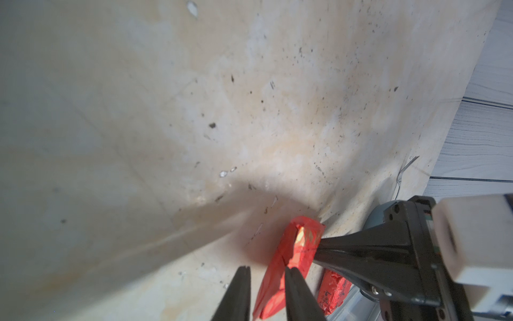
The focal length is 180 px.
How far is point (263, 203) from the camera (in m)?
0.121
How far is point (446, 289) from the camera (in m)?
0.117
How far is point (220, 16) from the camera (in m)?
0.071
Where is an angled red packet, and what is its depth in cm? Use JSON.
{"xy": [335, 285], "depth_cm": 21.5}
